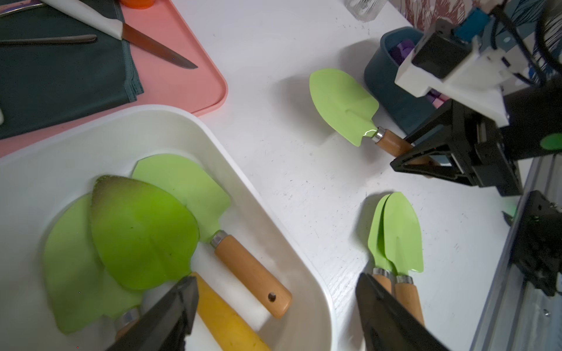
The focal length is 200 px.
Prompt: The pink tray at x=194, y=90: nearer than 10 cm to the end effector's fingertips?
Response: No.

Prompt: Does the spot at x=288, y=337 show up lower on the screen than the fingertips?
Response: Yes.

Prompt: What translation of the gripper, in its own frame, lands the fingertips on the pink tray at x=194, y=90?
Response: Left by 11.0 cm / up by 5.9 cm / forward by 21.6 cm.

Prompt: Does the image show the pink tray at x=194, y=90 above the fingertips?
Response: Yes.

